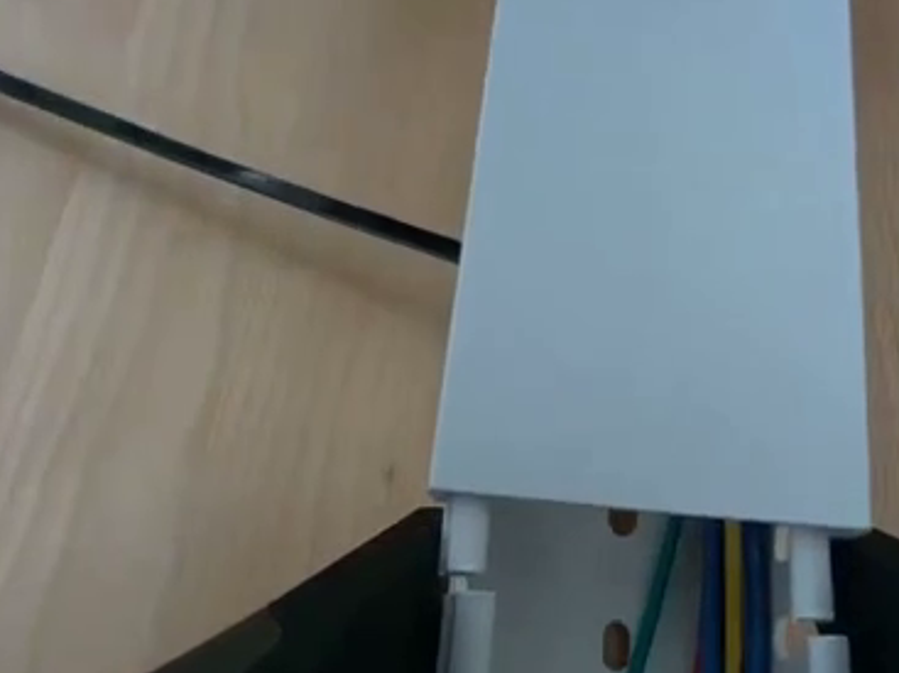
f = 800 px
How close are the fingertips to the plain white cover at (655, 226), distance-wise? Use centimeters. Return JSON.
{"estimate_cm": 4.3}

